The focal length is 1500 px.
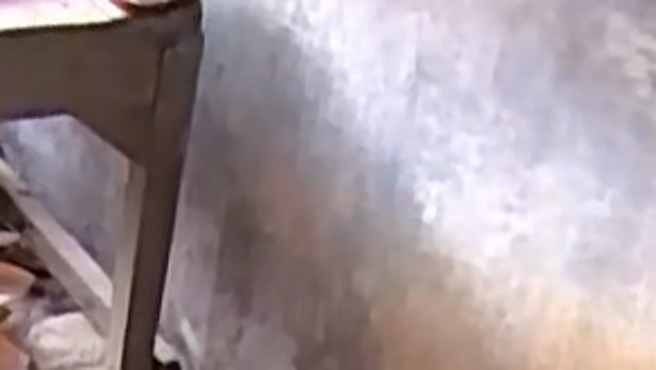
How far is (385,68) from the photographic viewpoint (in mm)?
1121

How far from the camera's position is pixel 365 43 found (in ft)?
3.716

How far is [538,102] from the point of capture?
0.969 meters

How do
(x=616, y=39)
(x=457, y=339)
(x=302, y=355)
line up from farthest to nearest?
(x=302, y=355), (x=457, y=339), (x=616, y=39)

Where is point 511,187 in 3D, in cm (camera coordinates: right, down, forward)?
(12.0, 0.1, 100.6)

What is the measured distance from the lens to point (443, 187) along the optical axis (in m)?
1.070

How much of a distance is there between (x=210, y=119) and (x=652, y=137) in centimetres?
54.6

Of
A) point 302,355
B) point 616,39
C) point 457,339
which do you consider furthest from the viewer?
point 302,355

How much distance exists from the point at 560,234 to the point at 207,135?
18.68 inches

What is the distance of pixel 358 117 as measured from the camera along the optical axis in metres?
1.155

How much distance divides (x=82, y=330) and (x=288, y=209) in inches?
12.37

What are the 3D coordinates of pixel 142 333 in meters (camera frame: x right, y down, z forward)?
(-0.169, 0.135, 1.355)

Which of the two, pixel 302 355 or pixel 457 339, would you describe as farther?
pixel 302 355

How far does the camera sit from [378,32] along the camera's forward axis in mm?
1114

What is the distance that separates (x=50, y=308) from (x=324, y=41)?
51.6 centimetres

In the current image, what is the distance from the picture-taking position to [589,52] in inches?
35.91

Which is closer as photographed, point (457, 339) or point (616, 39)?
point (616, 39)

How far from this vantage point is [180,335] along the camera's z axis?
142.6 centimetres

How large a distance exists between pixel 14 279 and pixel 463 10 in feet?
2.208

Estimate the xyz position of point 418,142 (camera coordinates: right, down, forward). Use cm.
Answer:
(6.5, -3.1, 108.6)

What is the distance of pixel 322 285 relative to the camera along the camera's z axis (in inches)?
49.14

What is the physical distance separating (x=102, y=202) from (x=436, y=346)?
1.716ft
